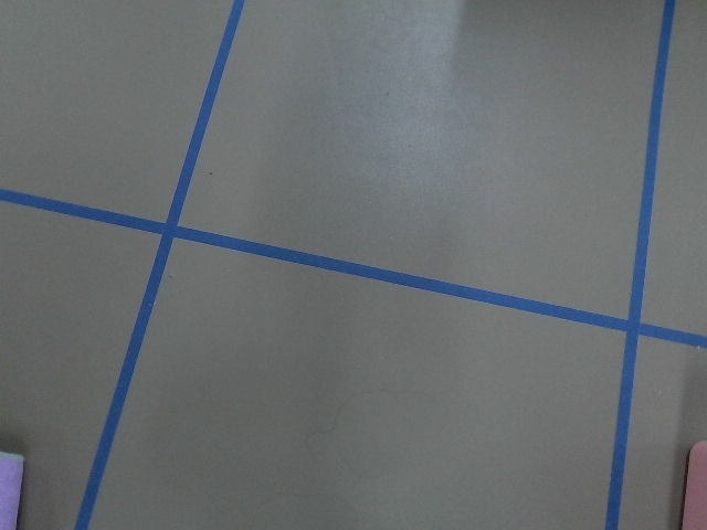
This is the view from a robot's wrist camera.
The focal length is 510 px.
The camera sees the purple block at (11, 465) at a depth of 38 centimetres.
